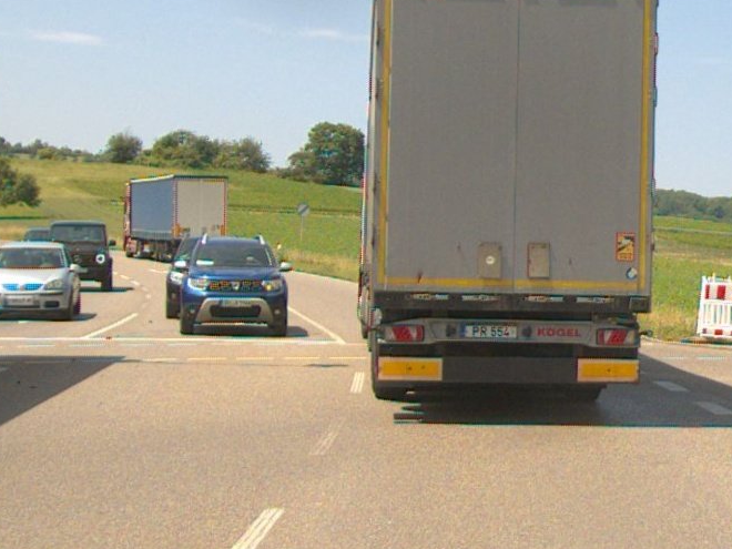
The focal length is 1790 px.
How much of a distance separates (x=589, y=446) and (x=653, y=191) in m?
2.30

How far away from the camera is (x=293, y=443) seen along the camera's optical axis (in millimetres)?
14859

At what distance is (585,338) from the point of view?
1584cm

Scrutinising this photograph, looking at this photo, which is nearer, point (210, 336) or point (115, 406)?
point (115, 406)

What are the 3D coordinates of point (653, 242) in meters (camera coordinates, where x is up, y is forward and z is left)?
(0.27, 15.64, -2.52)

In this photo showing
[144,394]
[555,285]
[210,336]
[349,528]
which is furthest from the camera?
[210,336]

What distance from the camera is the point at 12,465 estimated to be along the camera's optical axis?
43.8ft

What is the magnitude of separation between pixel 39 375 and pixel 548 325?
674 cm

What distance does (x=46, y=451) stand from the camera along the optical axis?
46.3 feet

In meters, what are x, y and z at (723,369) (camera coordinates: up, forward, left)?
(-1.33, 25.68, -5.18)

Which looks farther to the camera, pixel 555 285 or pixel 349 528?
pixel 555 285

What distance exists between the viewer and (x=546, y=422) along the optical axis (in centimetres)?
1665

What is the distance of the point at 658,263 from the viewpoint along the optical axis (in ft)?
51.4

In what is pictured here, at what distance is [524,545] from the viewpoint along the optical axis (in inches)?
376

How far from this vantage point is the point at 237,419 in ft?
54.8

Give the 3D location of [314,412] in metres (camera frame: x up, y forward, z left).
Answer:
(-1.27, 17.68, 0.49)

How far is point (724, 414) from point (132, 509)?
27.4 feet

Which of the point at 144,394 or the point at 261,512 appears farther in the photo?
the point at 144,394

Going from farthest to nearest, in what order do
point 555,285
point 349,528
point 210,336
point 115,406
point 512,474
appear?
point 210,336 > point 115,406 > point 555,285 > point 512,474 > point 349,528

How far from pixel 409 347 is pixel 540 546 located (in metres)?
6.34

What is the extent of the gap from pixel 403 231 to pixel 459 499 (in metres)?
4.46

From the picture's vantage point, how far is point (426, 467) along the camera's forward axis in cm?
1309

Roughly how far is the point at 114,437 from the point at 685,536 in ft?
21.4
